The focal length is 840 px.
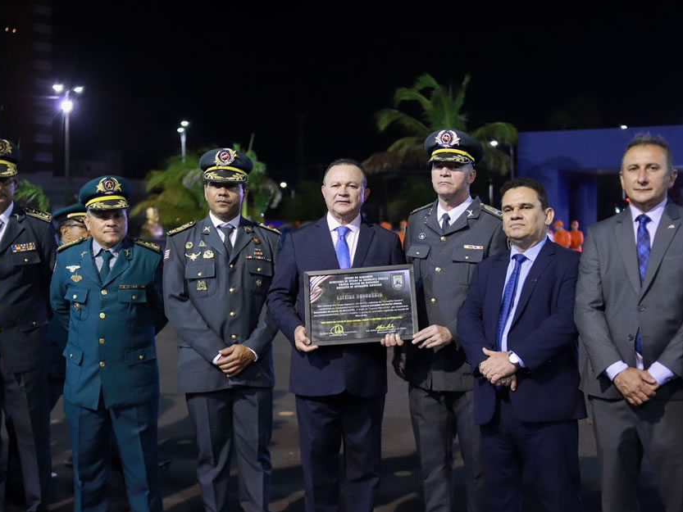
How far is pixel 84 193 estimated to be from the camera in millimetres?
5406

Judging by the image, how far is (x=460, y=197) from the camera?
5.23 meters

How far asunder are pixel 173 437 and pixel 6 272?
132 inches

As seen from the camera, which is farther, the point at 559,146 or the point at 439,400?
the point at 559,146

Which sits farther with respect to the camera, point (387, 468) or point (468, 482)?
point (387, 468)

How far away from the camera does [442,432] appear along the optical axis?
5149 mm

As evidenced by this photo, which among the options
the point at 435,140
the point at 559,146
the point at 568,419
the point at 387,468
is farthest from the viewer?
the point at 559,146

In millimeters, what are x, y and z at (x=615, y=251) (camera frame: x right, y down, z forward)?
(1439, -21, 4452)

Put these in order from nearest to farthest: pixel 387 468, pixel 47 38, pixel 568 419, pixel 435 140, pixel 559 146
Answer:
pixel 568 419, pixel 435 140, pixel 387 468, pixel 559 146, pixel 47 38

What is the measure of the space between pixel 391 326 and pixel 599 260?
1.20m

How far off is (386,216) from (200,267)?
4819 cm

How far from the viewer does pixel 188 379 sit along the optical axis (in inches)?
210

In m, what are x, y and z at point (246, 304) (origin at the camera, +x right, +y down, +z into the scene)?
(-0.61, 0.31, 5.41)

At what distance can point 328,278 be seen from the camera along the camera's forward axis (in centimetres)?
485

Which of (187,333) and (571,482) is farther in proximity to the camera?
(187,333)

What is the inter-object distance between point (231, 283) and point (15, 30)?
79.1 metres

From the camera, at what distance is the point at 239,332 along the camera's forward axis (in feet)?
17.7

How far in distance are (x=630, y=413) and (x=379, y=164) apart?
32.3m

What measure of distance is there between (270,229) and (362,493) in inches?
72.8

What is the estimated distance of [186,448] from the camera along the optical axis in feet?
26.2

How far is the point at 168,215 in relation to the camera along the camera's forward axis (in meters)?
35.2

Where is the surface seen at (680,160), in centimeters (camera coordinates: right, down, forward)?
(1194, -335, 3000)

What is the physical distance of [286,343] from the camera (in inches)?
641
